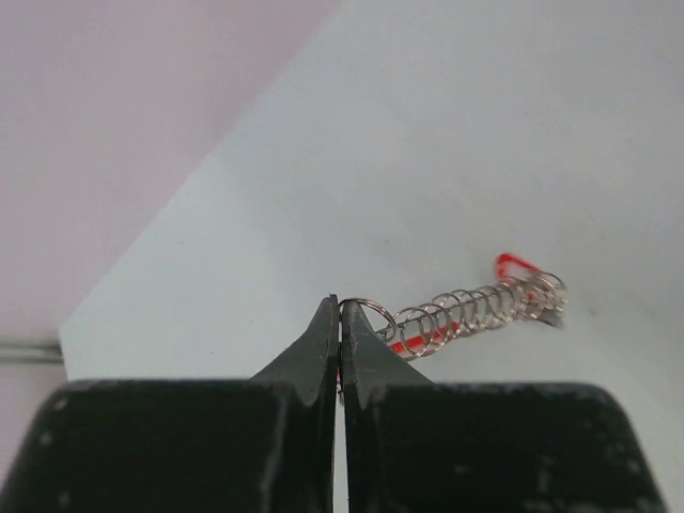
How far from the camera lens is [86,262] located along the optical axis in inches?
23.67

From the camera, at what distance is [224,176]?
528mm

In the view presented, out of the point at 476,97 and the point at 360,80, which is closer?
the point at 476,97

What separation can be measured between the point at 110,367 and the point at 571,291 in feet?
1.85

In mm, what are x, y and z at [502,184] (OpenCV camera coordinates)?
(132, -60, 348)

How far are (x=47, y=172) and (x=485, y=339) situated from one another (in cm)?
51.5

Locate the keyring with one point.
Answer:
[470, 308]

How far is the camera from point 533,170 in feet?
1.11

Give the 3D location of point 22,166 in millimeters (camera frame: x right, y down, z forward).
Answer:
(-365, -101, 466)

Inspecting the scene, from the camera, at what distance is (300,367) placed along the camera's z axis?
8.6 cm

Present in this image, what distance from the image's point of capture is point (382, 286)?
0.38 m

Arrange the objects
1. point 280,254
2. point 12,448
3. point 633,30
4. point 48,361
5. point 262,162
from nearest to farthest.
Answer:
1. point 633,30
2. point 280,254
3. point 262,162
4. point 12,448
5. point 48,361

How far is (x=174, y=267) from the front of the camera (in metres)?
0.54

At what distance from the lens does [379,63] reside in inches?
17.56

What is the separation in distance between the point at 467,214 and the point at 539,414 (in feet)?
1.12

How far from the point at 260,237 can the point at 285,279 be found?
0.213 feet

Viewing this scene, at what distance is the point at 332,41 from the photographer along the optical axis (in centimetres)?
48.9
